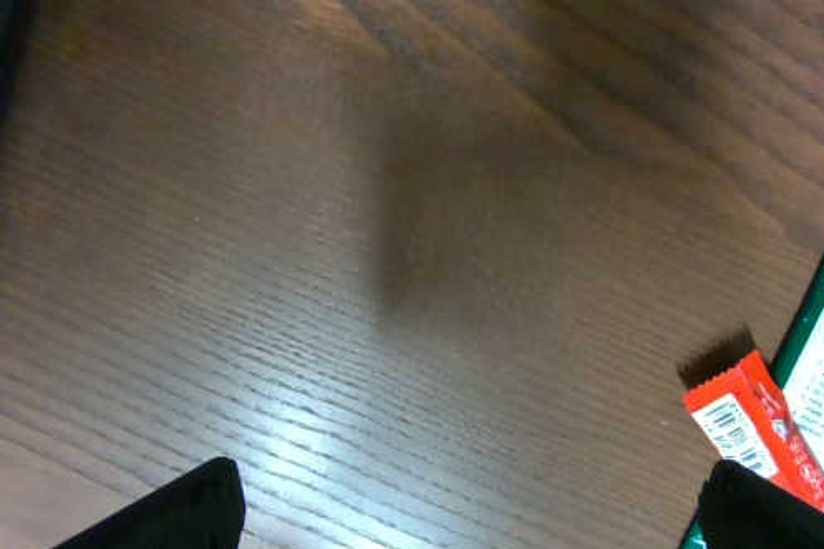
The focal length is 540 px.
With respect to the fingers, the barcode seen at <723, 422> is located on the right.
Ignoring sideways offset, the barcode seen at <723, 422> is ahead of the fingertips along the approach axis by 83mm.
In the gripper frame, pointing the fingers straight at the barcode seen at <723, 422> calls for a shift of 92mm right and 52mm down.
